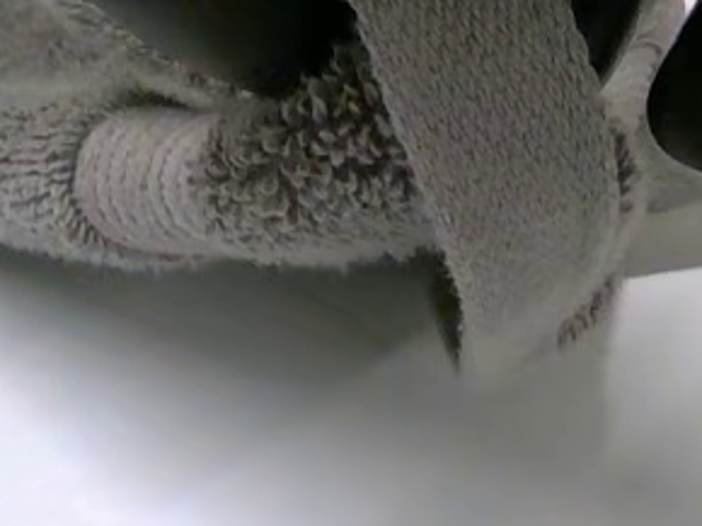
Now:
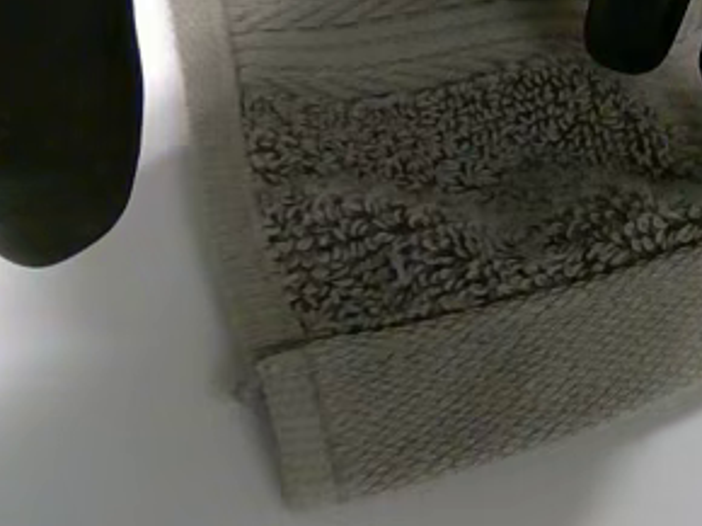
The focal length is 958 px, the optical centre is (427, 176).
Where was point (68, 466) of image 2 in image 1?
out of view
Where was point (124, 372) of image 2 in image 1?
out of view
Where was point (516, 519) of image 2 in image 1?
out of view
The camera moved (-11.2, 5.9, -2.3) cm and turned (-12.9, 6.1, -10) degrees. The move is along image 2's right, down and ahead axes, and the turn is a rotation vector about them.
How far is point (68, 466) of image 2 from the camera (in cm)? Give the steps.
In image 1: out of view, so can't triangulate
Estimated depth ≈ 11.7 cm
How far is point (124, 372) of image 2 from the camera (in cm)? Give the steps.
In image 1: out of view, so can't triangulate
Estimated depth ≈ 12.6 cm
